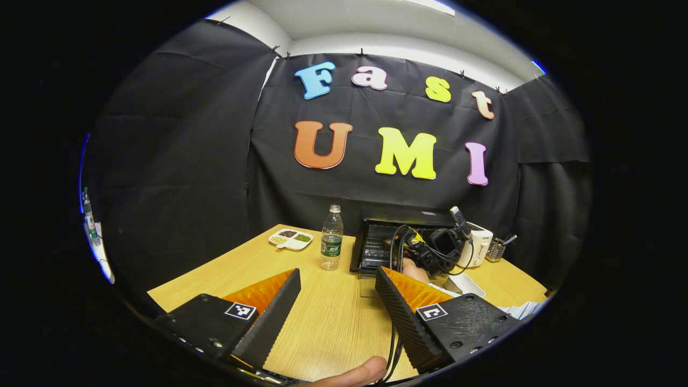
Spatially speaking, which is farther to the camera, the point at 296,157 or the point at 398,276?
the point at 296,157

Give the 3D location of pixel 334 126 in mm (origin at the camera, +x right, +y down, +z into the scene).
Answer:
(-42, -420, 833)

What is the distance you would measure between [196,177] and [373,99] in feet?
3.254

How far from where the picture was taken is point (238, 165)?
0.728 meters

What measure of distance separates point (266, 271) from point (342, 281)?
0.206 meters

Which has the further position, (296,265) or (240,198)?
(240,198)

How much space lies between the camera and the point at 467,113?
0.739 meters

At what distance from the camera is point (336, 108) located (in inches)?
32.51

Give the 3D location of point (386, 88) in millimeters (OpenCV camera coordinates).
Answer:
(263, -732, 811)

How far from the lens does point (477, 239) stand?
0.419 m

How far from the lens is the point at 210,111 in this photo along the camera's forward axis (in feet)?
1.596

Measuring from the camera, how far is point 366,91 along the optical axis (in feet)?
2.669

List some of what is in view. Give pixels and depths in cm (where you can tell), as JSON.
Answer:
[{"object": "white divided dish", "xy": [291, 238], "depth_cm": 60.5}, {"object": "wooden table", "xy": [333, 322], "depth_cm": 24.7}, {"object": "white appliance", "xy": [477, 244], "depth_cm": 41.9}, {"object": "water bottle", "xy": [331, 236]}, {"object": "oven", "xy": [376, 231]}, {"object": "white tray", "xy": [467, 285]}]

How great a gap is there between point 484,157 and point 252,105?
4.420 feet

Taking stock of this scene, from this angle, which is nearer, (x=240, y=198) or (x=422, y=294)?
(x=422, y=294)

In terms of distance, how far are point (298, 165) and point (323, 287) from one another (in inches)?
26.17

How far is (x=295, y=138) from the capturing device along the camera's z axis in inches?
32.77

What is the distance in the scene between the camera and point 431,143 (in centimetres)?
81.4
